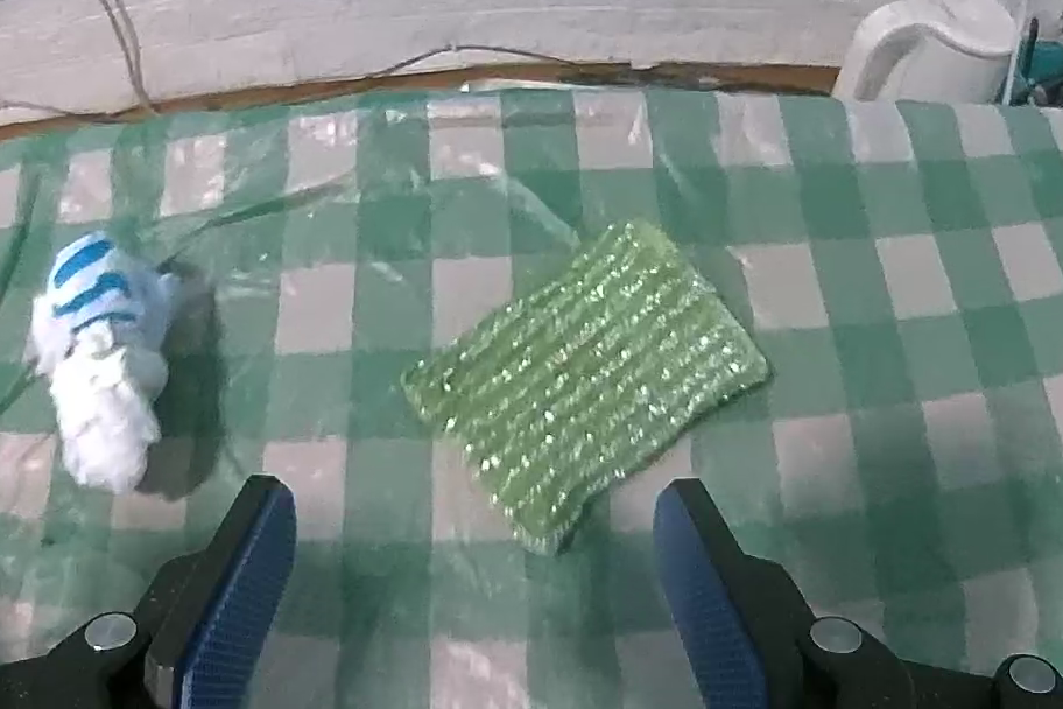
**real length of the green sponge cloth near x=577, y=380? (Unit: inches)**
4.0

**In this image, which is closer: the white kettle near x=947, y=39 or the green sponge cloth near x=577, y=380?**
green sponge cloth

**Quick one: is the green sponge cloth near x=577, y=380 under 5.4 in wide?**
Yes

